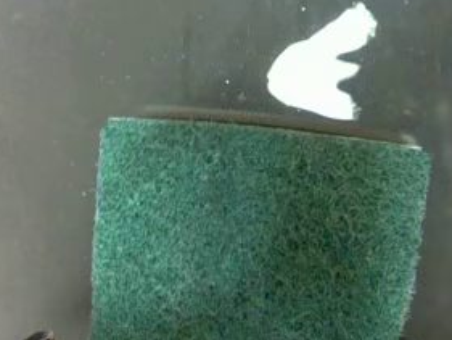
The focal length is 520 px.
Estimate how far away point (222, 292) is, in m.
0.087
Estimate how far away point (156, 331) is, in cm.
8.8
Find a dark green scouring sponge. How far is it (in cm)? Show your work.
Position in the image: (258, 219)
Edges: (94, 288), (406, 307)
Apparent span = √((406 - 94)² + (307 - 288)²) = 313 px
Physical span ≈ 5.3 cm
Distance = focal length × physical span / apparent span = 520 × 5.3 / 313 = 8.8 cm
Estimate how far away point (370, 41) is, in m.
0.112
